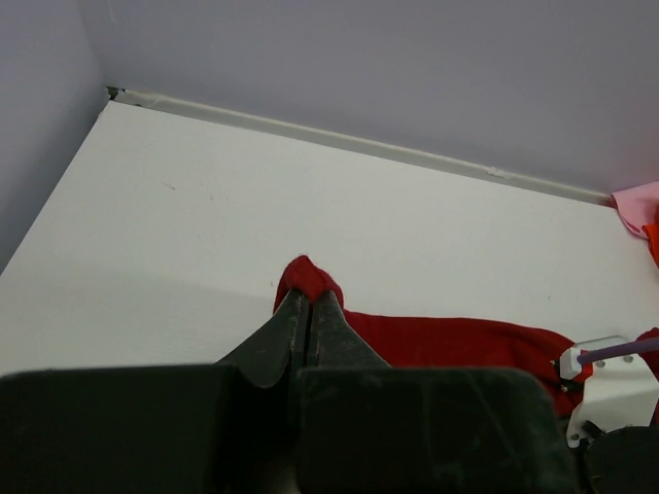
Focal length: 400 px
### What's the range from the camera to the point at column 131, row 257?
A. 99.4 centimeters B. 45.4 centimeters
B

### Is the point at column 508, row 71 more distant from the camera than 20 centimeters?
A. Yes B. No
A

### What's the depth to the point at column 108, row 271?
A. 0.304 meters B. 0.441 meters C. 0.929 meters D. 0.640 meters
B

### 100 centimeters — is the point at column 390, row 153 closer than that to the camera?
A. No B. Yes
B

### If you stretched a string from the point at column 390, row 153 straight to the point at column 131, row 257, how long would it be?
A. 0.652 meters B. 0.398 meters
B

